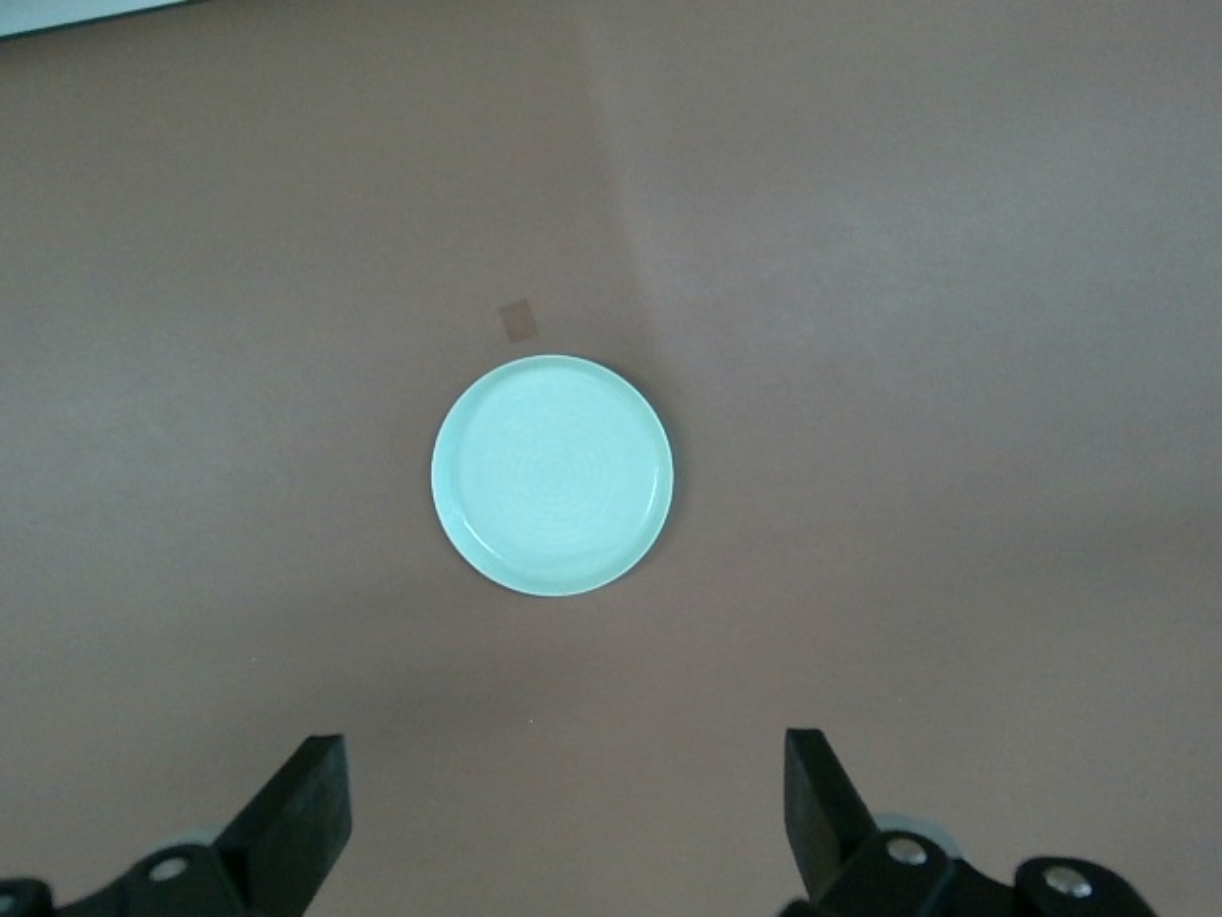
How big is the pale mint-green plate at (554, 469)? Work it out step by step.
True size ≈ 18.7 cm
Opposite edges: (432, 475), (673, 475)
Apparent size = 673 - 432 = 241 px
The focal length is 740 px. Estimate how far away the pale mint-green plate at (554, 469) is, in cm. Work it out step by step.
Depth = focal length × true size / apparent size = 740 × 18.7 / 241 = 57.4 cm
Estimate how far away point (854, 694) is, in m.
0.593
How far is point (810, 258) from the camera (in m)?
0.570
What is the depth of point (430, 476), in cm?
57.5
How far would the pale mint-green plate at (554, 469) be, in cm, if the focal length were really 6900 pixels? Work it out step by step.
Depth = focal length × true size / apparent size = 6900 × 18.7 / 241 = 535.4 cm
